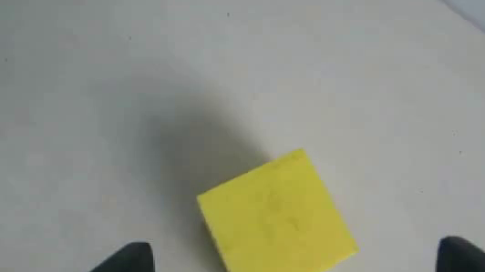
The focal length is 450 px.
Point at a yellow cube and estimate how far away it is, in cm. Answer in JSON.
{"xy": [278, 228], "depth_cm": 20.9}
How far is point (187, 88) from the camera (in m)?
0.302
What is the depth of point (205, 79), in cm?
30.6
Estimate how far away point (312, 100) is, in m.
0.308
